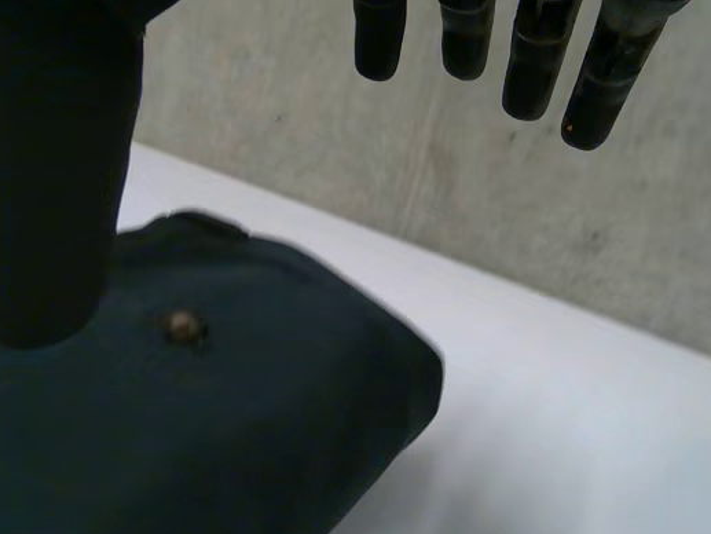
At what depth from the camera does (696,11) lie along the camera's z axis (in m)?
0.469

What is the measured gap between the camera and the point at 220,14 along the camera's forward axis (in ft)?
2.416

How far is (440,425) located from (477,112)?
0.382m

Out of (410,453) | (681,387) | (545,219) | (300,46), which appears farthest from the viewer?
(300,46)

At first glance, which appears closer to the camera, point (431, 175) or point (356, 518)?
point (356, 518)

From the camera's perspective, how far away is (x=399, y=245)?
2.112ft

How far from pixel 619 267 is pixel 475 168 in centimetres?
18.3

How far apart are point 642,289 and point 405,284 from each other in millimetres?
242

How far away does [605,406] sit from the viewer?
1.259ft

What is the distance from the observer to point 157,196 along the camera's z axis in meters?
0.624

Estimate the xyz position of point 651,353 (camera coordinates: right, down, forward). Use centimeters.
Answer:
(27.5, 8.0, 49.9)

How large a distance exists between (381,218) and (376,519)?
0.466 meters

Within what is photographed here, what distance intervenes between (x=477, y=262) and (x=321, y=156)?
0.244 meters

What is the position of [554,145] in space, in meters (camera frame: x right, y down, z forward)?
(0.205, -0.125, 0.555)

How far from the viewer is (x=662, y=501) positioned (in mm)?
298

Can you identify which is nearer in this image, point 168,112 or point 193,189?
point 193,189

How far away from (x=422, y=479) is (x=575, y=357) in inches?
9.24

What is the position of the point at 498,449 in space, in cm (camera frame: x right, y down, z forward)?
(8.3, 10.6, 31.3)

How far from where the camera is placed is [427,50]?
601 millimetres

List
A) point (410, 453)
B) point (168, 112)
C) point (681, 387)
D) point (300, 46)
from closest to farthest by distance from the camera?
point (410, 453) → point (681, 387) → point (300, 46) → point (168, 112)

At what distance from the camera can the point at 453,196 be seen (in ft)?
2.045

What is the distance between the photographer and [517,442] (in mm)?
322

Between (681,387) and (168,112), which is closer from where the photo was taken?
(681,387)
